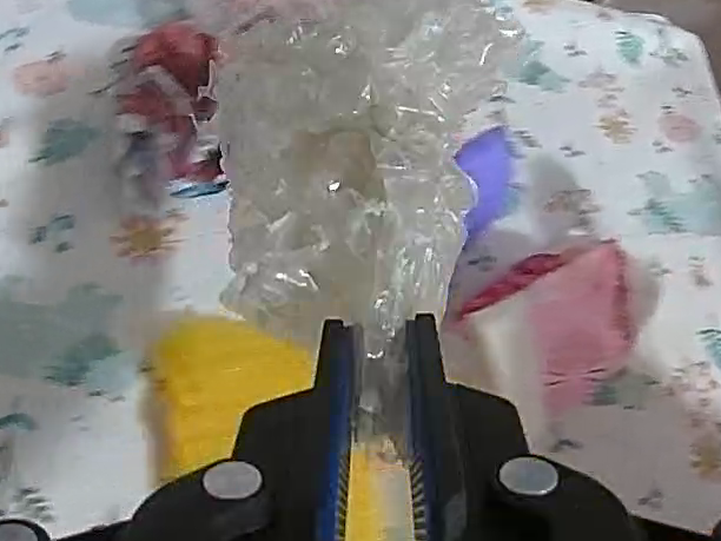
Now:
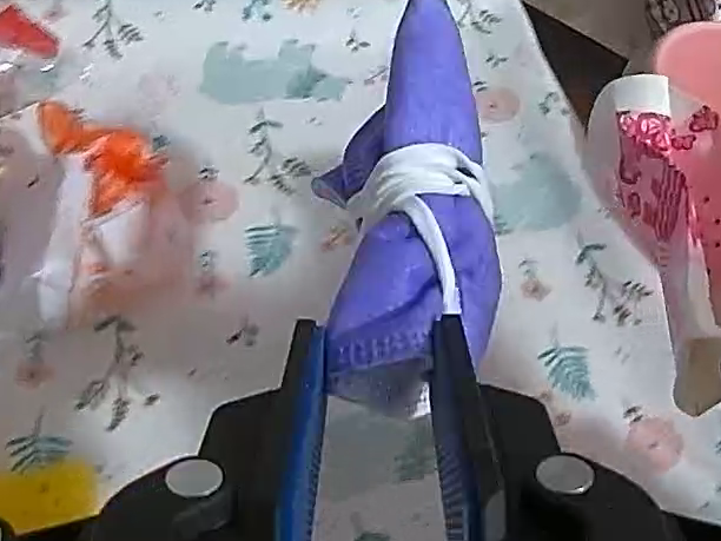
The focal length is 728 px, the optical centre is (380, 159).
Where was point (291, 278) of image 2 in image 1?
[520, 226]
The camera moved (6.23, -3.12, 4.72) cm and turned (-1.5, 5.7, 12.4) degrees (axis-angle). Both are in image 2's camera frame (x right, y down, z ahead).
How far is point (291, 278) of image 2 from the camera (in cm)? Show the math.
In image 1: (520, 226)
Lens distortion: small
Corrected for the turn = (520, 226) rotated by (1.5, -5.7, -12.4) degrees = (455, 183)
Parallax in x = 455 - 291 = 164 px
Pixels from centre = 455 - 380 = 75 px
Depth = (focal length * move right - pixels from centre * move ahead) / parallax = (728 * 6.23 - 75 * 4.72) / 164 = (4535.44 - 354) / 164 = 4181.44 / 164 = 25.5 cm
